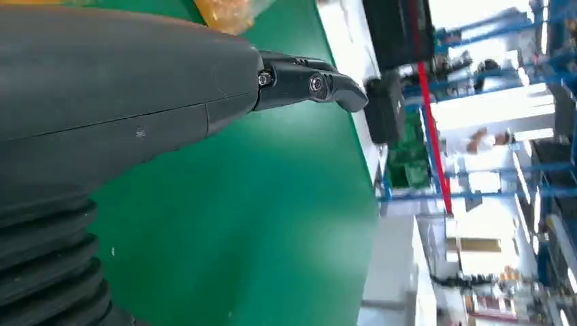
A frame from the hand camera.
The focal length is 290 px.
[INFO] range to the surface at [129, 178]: 27.6 cm
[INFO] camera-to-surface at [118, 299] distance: 25.2 cm
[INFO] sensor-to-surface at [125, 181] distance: 27.2 cm
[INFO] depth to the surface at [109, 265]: 24.9 cm
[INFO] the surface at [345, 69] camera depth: 92.3 cm
